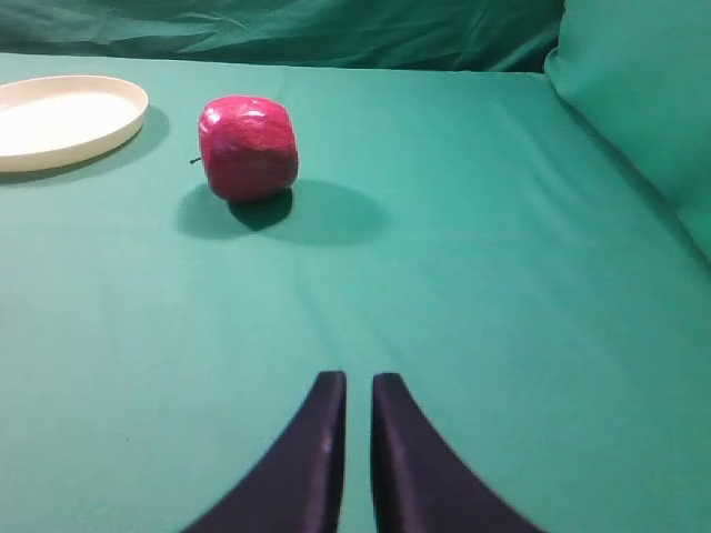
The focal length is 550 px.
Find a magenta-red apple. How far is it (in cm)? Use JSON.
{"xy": [248, 141], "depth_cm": 38.2}
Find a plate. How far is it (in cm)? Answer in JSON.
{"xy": [60, 121], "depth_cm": 57.0}
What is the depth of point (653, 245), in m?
0.398
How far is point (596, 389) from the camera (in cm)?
29.5
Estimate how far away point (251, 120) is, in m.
0.391
